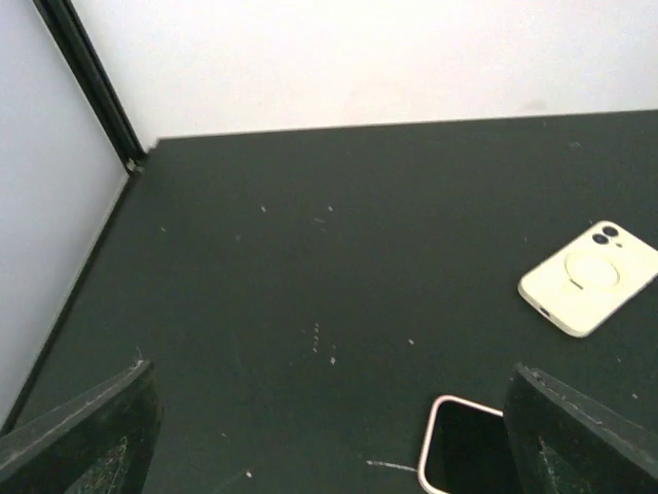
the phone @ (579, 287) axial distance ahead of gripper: 27.2 centimetres
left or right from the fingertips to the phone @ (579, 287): right
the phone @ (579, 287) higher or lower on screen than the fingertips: higher
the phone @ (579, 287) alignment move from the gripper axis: right 24.1 centimetres; down 13.3 centimetres
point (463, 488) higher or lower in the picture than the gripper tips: lower
